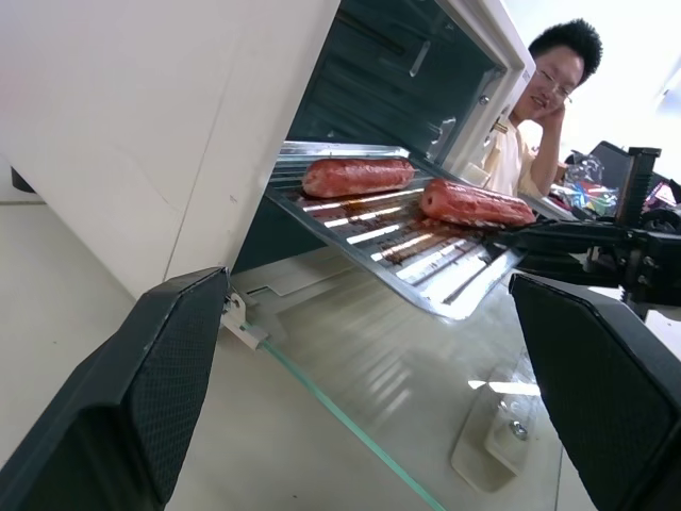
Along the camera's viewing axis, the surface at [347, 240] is 17.2 centimeters out.
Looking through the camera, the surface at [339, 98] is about 47.1 centimeters away.
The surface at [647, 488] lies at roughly 6.0 centimeters from the camera.
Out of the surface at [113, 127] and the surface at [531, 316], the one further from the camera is the surface at [113, 127].
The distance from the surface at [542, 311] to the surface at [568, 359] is 1.4 centimeters.
